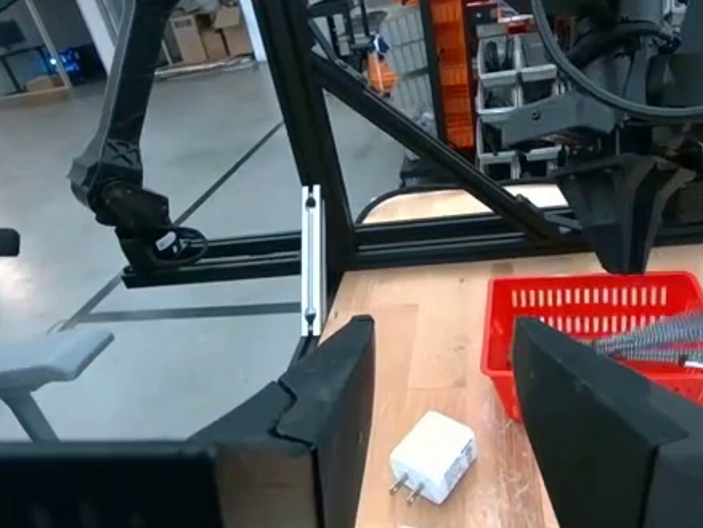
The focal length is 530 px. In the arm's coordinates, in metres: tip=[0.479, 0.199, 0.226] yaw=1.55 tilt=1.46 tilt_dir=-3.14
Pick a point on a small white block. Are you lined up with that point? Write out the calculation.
Small white block: pixel (434, 454)
Spot straight below the gripper: below the picture
Error right in the picture ≈ -0.023 m
Error up in the picture ≈ 0.143 m
Picture right, in the arm's axes = (cos(yaw), sin(yaw)) = (cos(1.55), sin(1.55)) = (0.021, 1.000)
Picture up, in the arm's axes = (-sin(yaw), cos(yaw)) = (-1.000, 0.021)
Move = error right × picture right + error up × picture up = -0.023 × (0.021, 1.000) + 0.143 × (-1.000, 0.021) = (-0.143, -0.020) m
Target = tip + move = (0.479, 0.199) + (-0.143, -0.020) = (0.336, 0.179) m
Distance to move = √((-0.143)² + (-0.020)²) = 0.144 m
Lined up (within 0.02 m)? 0.144 ≥ 0.02, so no
